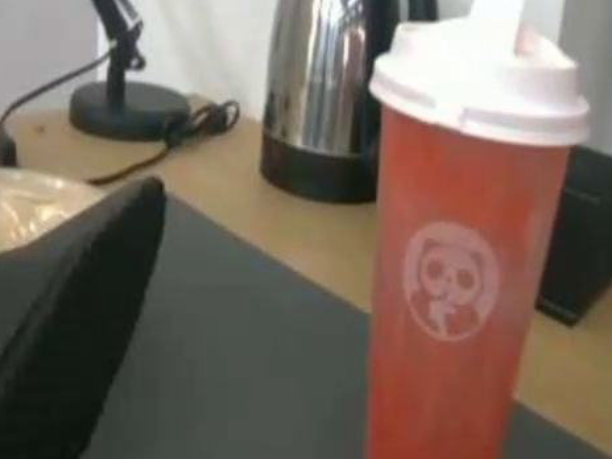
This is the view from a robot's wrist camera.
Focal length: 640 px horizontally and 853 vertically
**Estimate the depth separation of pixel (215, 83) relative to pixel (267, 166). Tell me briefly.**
Pixel (215, 83) is 29.8 cm farther back.

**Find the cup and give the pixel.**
(462, 292)

